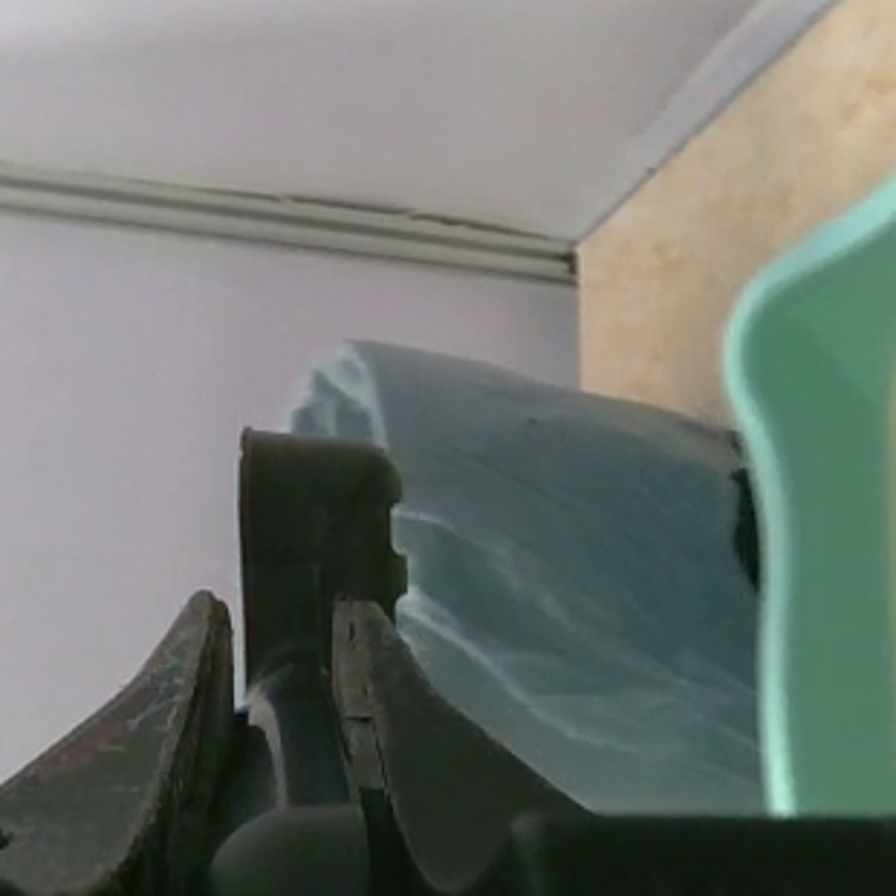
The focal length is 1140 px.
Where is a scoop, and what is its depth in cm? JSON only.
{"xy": [319, 547], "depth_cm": 18.1}
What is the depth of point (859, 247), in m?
0.346
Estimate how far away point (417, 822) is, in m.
0.078
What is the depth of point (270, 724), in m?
0.124
